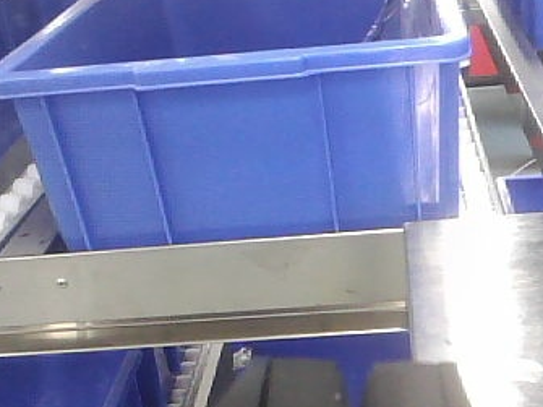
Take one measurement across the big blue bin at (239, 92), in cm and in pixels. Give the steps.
Physical size: about 32.1 cm
Endpoints: (18, 110), (458, 75)
Apparent size = sqrt((458 - 18)^2 + (110 - 75)^2) = 441 px
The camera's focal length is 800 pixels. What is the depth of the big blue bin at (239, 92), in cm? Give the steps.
Distance = focal length * physical size / apparent size = 800 * 32.1 / 441 = 58.2 cm
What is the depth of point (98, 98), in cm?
58.1
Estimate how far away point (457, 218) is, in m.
0.602
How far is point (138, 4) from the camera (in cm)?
90.5
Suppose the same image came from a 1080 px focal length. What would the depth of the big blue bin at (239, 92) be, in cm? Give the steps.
Distance = focal length * physical size / apparent size = 1080 * 32.1 / 441 = 78.6 cm
